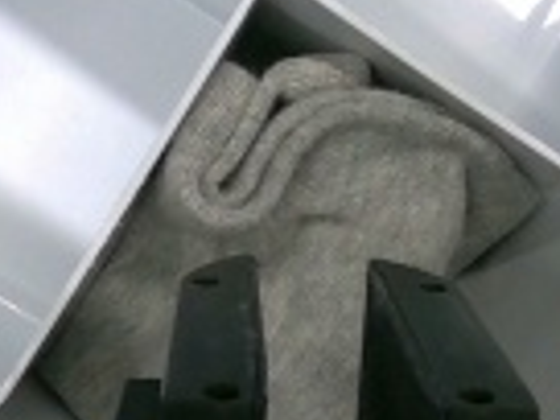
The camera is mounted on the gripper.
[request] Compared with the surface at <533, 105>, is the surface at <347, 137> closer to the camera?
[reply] yes
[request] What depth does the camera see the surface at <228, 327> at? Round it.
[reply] 3 inches
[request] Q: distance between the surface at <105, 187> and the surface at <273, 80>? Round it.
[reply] 2 inches
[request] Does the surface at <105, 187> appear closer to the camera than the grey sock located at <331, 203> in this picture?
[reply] no
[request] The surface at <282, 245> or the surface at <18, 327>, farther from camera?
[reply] the surface at <18, 327>
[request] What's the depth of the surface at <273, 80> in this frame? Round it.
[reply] 5 inches
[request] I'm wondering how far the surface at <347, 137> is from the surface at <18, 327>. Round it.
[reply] 3 inches
